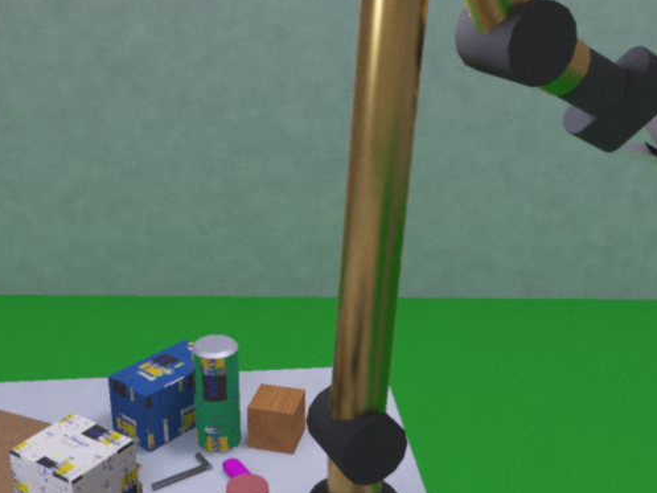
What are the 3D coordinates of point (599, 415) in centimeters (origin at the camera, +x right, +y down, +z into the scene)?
(78.5, 49.2, 265.2)

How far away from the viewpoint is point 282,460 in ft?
3.43

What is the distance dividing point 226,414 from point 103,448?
1.129 ft

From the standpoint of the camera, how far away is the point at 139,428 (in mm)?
1055

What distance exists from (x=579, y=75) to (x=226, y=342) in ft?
1.56

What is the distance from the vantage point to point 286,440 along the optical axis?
1.05m

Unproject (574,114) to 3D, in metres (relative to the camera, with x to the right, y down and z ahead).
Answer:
(0.242, -0.130, 0.907)

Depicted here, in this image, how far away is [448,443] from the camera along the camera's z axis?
2509mm

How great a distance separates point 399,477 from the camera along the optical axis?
3.346 feet

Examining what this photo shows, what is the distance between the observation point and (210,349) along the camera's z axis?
1.01 metres

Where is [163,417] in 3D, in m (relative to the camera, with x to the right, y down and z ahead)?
(-0.195, 0.201, 1.057)

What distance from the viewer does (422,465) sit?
241.1 centimetres

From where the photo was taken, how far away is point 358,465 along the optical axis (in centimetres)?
86.4

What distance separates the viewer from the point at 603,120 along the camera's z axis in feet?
2.92
